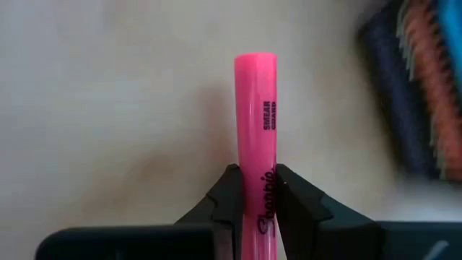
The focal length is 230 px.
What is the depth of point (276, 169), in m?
0.097
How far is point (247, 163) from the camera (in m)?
0.088
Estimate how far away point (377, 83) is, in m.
0.154
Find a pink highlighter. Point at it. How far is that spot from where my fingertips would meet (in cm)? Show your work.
Where the fingertips would meet: at (254, 173), depth ~ 11.0 cm
Pink highlighter: at (254, 64), depth ~ 8.3 cm
Ahead = object depth - fingertip depth = 8.3 - 11.0 = -2.7 cm
Right of the fingertips ~ -0.2 cm
Down from the fingertips ~ -4.3 cm
Straight-line distance = sqrt(ahead**2 + right**2 + down**2) = sqrt((-2.7)**2 + (-0.2)**2 + (-4.3)**2) = 5.1 cm
